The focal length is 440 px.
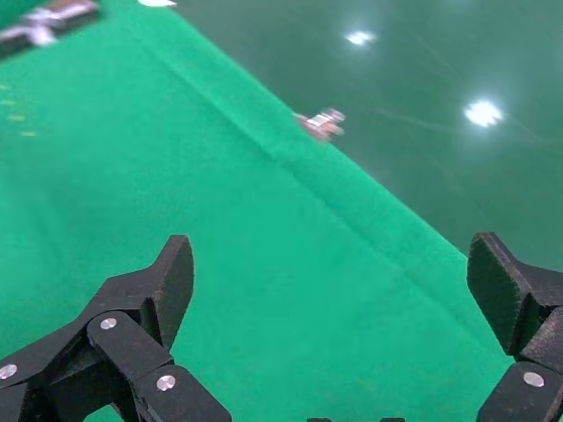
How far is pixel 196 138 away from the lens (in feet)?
2.092

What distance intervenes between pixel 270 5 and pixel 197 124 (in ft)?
1.042

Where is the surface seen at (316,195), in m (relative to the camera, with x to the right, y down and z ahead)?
(0.045, -0.019, 0.550)

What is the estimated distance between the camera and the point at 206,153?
61.8 centimetres

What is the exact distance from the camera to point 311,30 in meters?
0.751

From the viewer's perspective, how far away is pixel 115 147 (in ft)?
2.129

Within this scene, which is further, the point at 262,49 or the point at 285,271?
the point at 262,49

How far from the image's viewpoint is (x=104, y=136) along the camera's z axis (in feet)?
2.186

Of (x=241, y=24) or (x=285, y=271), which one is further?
(x=241, y=24)

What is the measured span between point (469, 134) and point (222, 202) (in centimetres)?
33.4

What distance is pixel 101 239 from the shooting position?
0.561m

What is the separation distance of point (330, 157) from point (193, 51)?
339mm

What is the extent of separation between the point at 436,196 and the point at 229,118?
12.48 inches

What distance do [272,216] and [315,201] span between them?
56mm

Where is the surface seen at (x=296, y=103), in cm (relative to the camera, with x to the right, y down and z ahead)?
(2.3, -16.0, 65.6)

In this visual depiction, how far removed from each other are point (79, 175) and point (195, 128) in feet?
0.573

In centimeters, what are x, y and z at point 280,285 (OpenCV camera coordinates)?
(-0.1, 8.3, 48.9)

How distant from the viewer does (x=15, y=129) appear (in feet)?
2.293

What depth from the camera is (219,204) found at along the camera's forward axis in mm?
565

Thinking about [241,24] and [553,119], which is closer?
[553,119]

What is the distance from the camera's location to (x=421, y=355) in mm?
421
